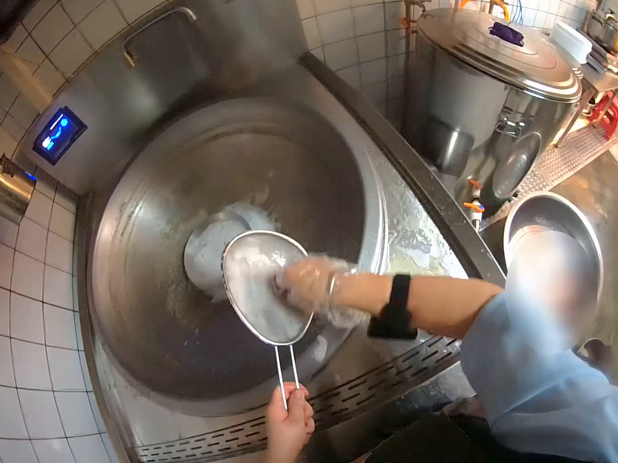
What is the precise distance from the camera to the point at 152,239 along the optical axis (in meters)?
0.816

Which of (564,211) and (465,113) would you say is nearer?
(465,113)

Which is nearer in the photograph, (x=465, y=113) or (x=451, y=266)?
(x=451, y=266)

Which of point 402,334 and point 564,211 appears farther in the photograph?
point 564,211

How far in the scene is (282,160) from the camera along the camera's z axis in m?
0.792

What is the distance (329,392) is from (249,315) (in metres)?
0.243

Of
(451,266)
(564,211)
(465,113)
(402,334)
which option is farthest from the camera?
(564,211)

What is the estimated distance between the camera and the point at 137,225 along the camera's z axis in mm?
800

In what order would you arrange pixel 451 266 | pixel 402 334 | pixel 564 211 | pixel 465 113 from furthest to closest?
pixel 564 211 > pixel 465 113 > pixel 451 266 > pixel 402 334

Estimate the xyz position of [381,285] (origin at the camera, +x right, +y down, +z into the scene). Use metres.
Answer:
(0.086, 0.064, 0.306)

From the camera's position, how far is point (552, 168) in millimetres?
1194

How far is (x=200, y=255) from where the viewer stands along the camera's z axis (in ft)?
2.606

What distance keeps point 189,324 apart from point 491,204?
52.22 inches

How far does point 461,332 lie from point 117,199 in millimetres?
994

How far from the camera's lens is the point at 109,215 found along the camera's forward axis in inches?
28.60

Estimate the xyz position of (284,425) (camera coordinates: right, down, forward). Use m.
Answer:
(-0.036, 0.243, 0.275)

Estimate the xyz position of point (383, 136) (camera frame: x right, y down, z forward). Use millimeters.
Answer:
(181, -239, 625)

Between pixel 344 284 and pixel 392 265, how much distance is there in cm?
23.4

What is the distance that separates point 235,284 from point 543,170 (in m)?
1.849

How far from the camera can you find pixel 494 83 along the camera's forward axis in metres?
0.584

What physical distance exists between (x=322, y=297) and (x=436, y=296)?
0.468ft

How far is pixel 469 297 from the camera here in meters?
0.256

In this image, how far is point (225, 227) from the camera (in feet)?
2.653
